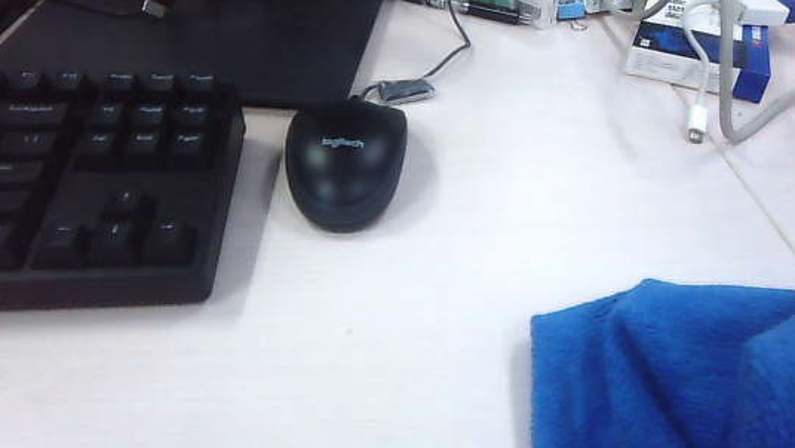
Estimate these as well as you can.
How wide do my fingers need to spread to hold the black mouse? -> 0.057 m.
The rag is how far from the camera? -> 0.222 m.
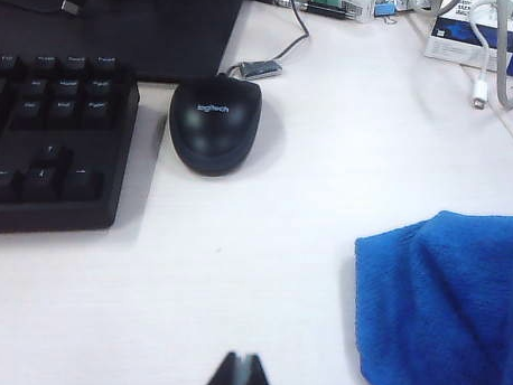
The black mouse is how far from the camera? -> 0.323 m.
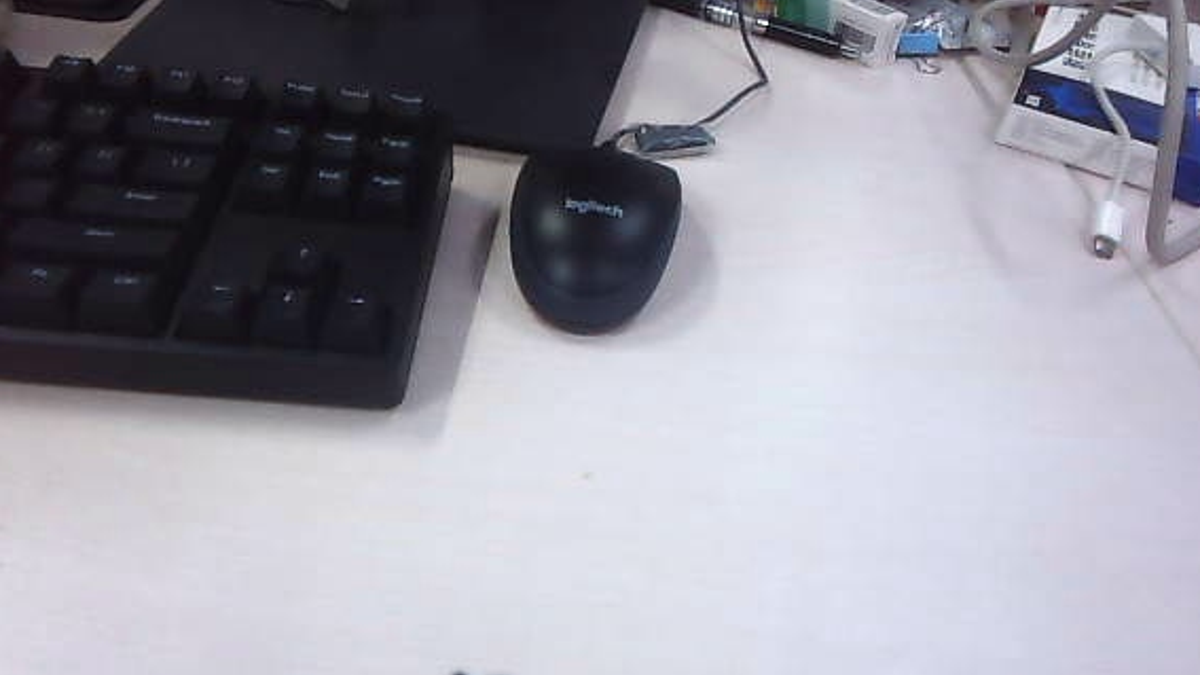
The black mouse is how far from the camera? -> 0.324 m.
